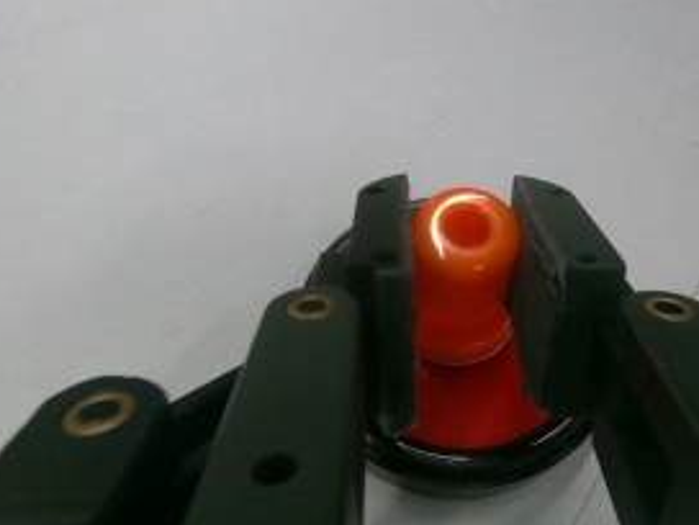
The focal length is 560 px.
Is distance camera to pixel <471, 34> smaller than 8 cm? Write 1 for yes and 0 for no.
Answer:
0
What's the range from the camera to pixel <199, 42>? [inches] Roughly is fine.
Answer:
8 in.
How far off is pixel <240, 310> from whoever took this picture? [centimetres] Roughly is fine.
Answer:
14 cm.
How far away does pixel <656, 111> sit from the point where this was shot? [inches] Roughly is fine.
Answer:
7 in.
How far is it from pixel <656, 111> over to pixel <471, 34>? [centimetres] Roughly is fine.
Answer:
7 cm.
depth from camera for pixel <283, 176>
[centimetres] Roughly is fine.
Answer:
16 cm.
